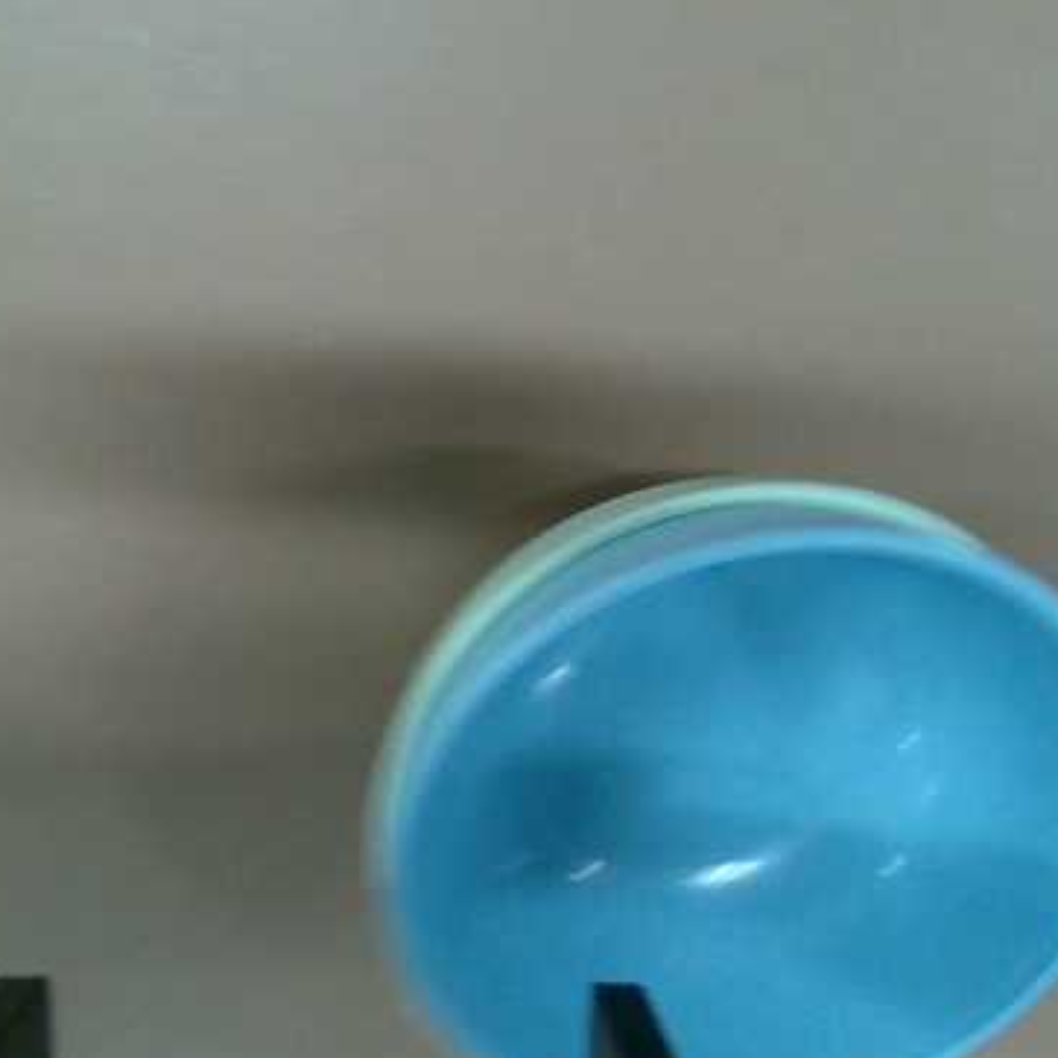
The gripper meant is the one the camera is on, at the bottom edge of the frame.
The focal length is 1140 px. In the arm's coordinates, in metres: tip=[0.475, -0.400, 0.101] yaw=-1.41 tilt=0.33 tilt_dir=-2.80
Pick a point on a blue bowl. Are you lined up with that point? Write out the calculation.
Blue bowl: pixel (755, 752)
Where the gripper would land: (317, 682)
Error right in the image ≈ 0.098 m
Error up in the image ≈ -0.012 m
Image right, in the arm's axes = (cos(yaw), sin(yaw)) = (cos(-1.41), sin(-1.41)) = (0.160, -0.987)
Image up, in the arm's axes = (-sin(yaw), cos(yaw)) = (0.987, 0.160)
Move = error right * image right + error up * image up = 0.098 * (0.160, -0.987) + (-0.012) * (0.987, 0.160) = (0.004, -0.099) m
New position = tip + move = (0.475, -0.400) + (0.004, -0.099) = (0.479, -0.499) m
Distance to move = sqrt(0.004^2 + (-0.099)^2) = 0.099 m
Lined up (within 0.02 m)? 0.099 >= 0.02, so no
